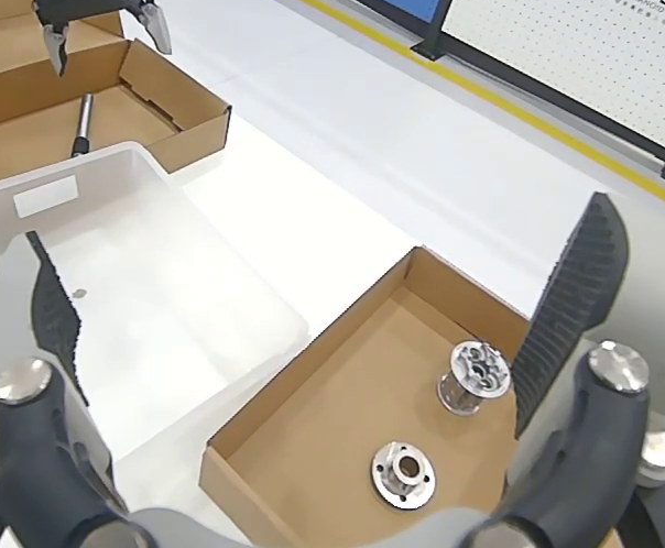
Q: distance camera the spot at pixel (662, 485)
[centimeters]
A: ~8.6 centimeters
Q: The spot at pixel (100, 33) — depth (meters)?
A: ~0.728 meters
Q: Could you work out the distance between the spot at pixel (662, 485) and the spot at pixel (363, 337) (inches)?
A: ~19.1 inches
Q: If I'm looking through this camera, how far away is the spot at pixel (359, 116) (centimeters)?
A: ~181.6 centimeters
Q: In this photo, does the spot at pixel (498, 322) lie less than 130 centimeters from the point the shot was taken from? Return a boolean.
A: True
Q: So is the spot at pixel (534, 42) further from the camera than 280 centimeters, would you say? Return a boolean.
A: False
